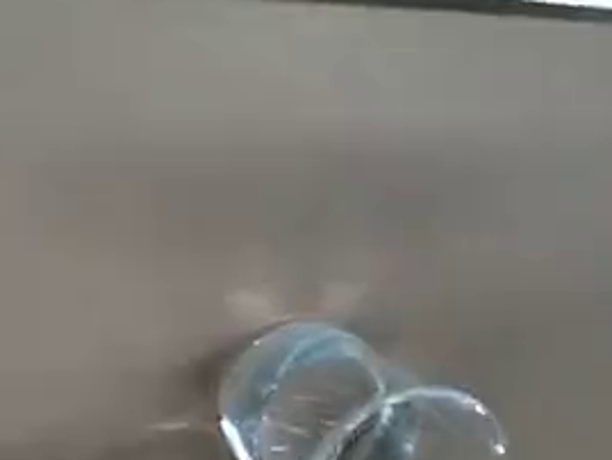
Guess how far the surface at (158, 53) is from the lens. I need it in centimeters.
approximately 24 centimeters
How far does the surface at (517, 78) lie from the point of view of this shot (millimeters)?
approximately 286 millimeters
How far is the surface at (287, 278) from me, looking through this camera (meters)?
approximately 0.27 meters
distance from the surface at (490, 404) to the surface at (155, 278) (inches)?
approximately 5 inches
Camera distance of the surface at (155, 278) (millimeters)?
approximately 250 millimeters
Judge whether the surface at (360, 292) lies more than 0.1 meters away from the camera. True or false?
true
